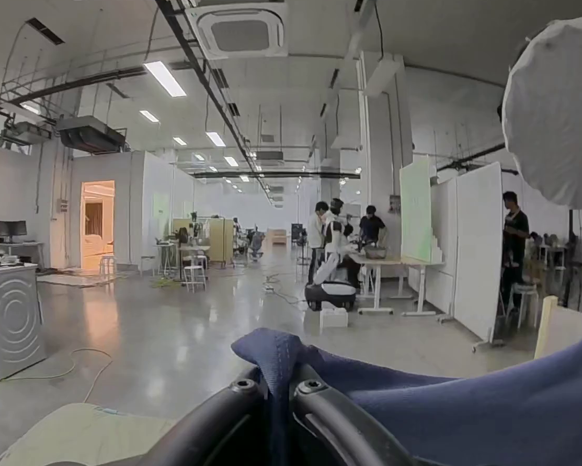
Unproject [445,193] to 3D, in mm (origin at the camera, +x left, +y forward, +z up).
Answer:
(-2026, 3558, 515)

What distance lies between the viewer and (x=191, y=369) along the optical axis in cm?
221.5

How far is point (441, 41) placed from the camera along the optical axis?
186.37 inches

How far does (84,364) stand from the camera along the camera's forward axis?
197.7cm

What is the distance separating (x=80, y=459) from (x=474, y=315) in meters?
3.34

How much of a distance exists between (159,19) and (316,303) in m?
5.52

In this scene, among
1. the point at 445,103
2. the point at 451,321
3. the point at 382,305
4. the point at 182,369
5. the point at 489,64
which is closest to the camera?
the point at 182,369

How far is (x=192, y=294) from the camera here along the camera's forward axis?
4.84 m

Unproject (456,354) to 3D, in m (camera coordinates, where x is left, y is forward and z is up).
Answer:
(-1.526, 2.330, -1.103)

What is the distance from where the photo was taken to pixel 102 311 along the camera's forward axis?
3.54 metres

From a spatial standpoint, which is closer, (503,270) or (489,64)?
(503,270)

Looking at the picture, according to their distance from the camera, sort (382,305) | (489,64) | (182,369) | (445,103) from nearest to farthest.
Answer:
1. (182,369)
2. (382,305)
3. (489,64)
4. (445,103)

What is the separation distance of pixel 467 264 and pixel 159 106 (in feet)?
24.93

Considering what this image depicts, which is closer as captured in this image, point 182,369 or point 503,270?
point 182,369

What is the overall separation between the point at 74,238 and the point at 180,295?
370.3 cm

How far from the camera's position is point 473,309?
2.73m

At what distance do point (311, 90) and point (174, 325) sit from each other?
6.52m

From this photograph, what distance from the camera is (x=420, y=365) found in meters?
2.23

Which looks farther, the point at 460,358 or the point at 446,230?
the point at 446,230

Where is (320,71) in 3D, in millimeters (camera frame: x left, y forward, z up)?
(-730, 6360, 3806)

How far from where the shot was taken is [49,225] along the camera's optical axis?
5369 millimetres

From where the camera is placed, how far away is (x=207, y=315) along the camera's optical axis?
148.97 inches

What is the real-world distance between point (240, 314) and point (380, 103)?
16.430 feet
